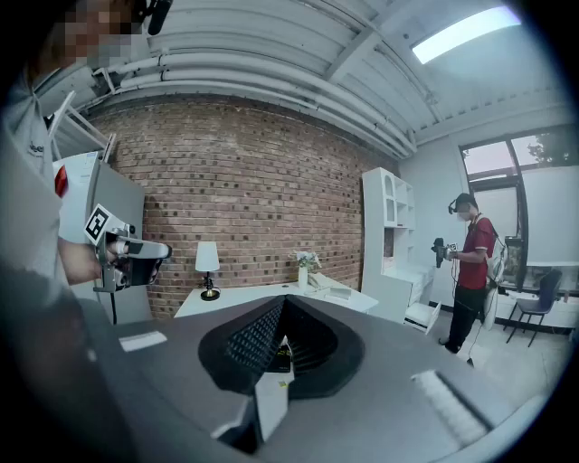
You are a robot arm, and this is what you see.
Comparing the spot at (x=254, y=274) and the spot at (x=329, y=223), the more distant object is the spot at (x=329, y=223).
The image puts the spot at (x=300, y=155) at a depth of 4.1 ft.
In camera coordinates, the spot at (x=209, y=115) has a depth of 3.0 ft.
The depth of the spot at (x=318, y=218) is 4.4 ft.
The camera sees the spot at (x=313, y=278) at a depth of 3.6 ft.
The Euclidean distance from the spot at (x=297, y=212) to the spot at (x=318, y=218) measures 0.8 ft.
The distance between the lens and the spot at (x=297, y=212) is 4.1 ft.
